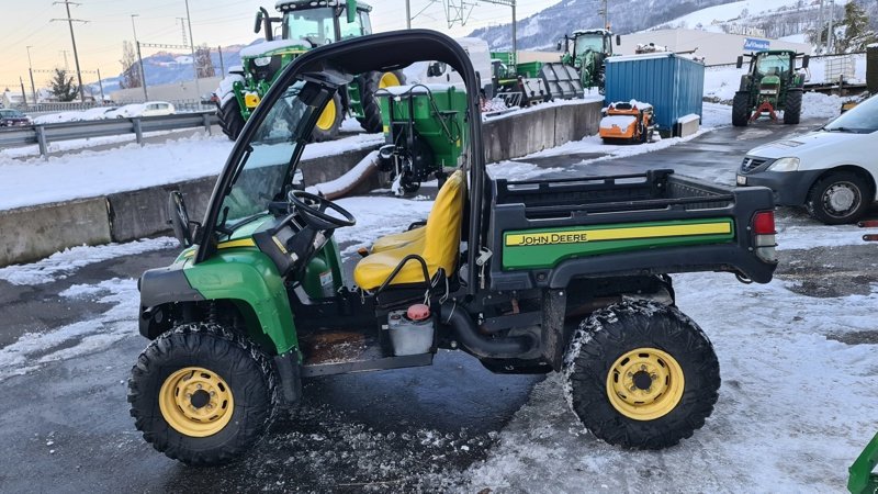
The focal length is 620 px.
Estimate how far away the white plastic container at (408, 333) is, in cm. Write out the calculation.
Endpoints: (387, 331), (434, 331)
True size ≈ 24.8 cm
Size in pixels = 434 - 387 = 47 px
Distance from the camera = focal length × true size / size in pixels = 620 × 24.8 / 47 = 327.1 cm
